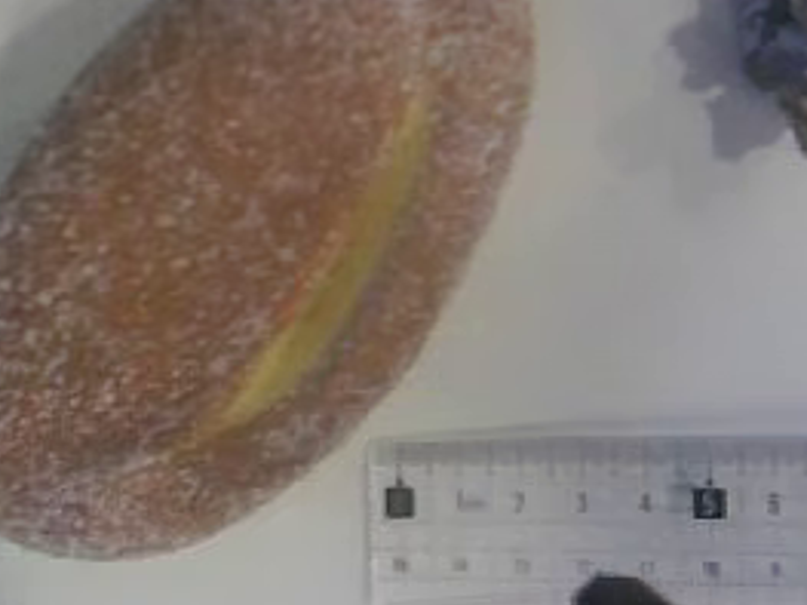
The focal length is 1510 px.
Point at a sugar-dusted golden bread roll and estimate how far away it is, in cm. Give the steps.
Pixel: (234, 231)
Endpoints: (69, 96), (418, 346)
Size in pixels = √((418 − 69)² + (346 − 96)²) = 429 px
Real size ≈ 5.8 cm
Distance = focal length × real size ÷ size in pixels = 1510 × 5.8 ÷ 429 = 20.4 cm
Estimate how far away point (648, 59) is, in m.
0.249
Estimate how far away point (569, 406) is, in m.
0.252
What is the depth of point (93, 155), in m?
0.195
